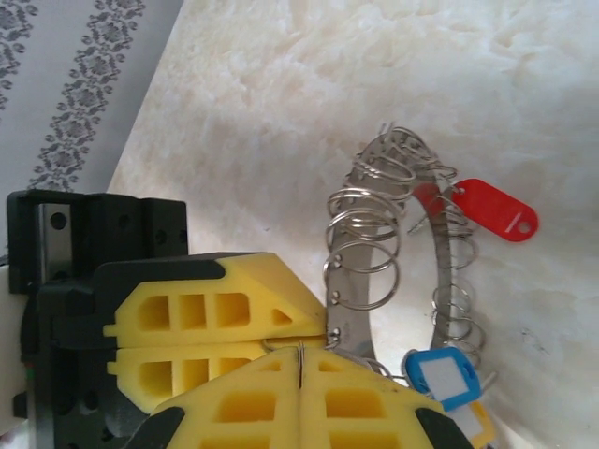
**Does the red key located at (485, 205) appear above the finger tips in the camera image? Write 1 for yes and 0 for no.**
1.

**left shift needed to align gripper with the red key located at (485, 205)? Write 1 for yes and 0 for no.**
0

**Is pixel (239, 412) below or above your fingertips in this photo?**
Pixel (239, 412) appears below the fingertips in the photo.

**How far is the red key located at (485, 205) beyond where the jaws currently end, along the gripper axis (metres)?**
The forward offset of the red key located at (485, 205) from the gripper's fingertips along the approach axis is 0.128 metres.

